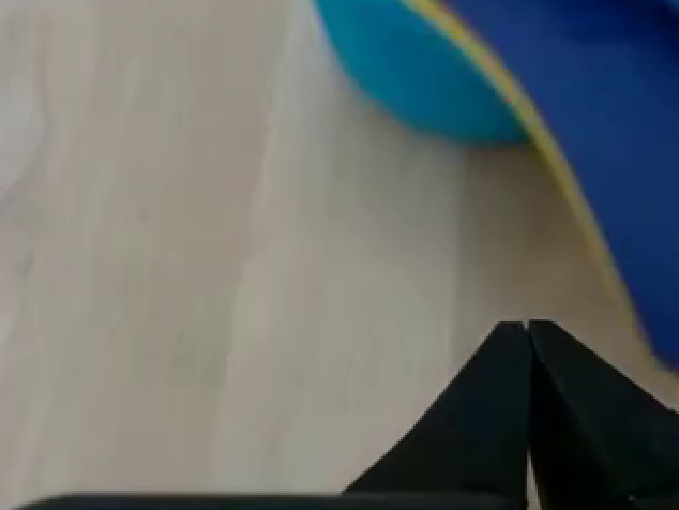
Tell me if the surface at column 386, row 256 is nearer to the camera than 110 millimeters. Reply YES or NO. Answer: NO
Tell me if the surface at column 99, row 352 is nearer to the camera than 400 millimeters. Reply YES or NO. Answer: YES
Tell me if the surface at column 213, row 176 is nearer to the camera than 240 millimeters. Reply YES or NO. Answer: YES
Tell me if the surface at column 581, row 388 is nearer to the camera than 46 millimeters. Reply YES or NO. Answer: NO
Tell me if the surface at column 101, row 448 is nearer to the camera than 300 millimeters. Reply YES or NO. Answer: YES
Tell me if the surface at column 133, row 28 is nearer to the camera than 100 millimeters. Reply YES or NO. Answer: NO
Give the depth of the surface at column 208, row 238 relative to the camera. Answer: 166 millimeters
